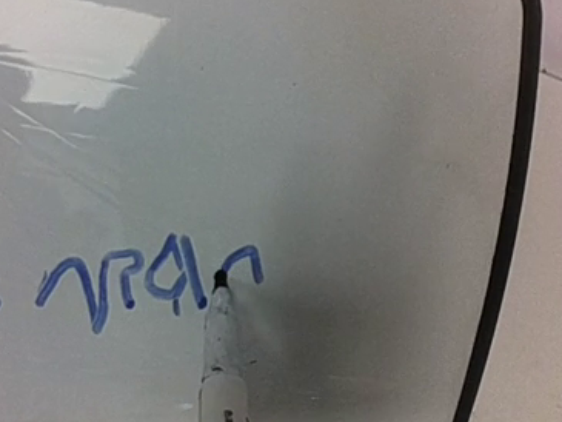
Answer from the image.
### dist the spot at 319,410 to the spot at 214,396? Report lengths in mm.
60 millimeters

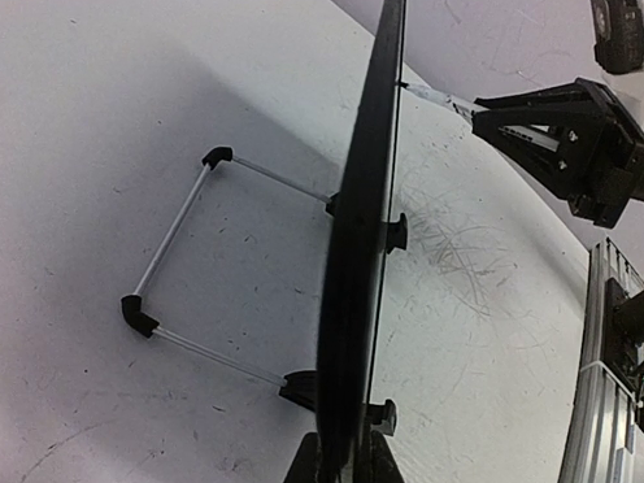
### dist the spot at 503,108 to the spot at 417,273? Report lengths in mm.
165 millimeters

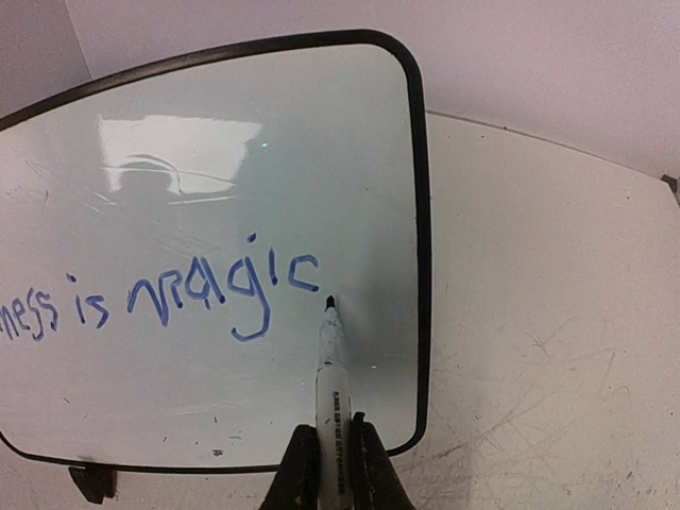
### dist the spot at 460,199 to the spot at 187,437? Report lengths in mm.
310 millimeters

